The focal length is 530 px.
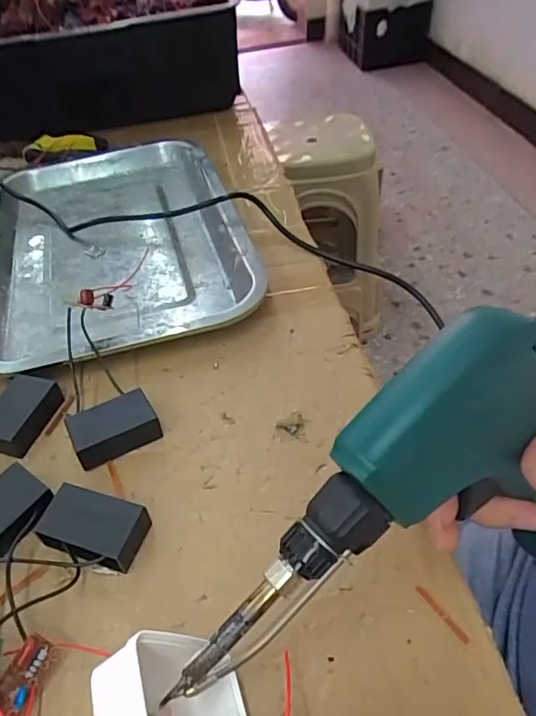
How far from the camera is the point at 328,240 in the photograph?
1.804 meters

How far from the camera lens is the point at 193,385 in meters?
0.328

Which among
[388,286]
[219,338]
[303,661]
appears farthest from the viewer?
[388,286]

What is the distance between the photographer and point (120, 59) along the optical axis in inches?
22.59

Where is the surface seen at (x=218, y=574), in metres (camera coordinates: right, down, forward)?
(-0.023, 0.101, 0.242)

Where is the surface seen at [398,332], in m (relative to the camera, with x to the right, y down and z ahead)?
(0.370, -0.068, 1.581)

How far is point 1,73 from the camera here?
603 millimetres

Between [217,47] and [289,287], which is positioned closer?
[289,287]

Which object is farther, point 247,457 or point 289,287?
point 289,287

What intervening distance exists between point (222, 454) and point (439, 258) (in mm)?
1766

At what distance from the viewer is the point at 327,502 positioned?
0.614ft

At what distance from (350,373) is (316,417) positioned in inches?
1.62

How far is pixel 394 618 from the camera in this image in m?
0.225

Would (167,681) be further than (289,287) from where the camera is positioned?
No

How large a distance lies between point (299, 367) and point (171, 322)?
0.332 ft

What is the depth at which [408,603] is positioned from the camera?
22.9cm

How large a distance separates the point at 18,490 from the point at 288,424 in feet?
0.482

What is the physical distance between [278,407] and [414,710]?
0.522 feet

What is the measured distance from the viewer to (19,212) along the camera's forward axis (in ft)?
1.651

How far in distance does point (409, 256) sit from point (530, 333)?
1789mm

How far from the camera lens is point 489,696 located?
0.664 feet

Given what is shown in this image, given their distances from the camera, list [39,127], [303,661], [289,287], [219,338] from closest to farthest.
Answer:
1. [303,661]
2. [219,338]
3. [289,287]
4. [39,127]

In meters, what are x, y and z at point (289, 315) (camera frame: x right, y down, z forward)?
(0.014, -0.028, 0.368)
